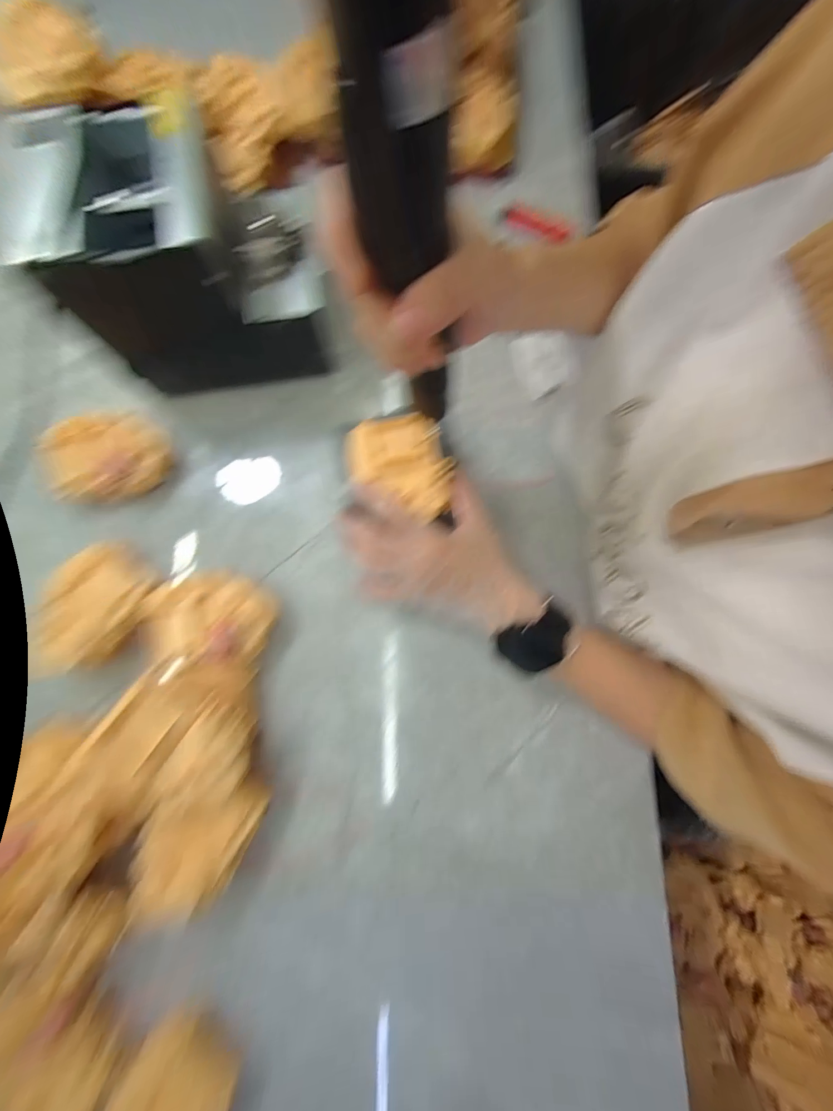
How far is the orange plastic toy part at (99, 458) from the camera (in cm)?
35.1
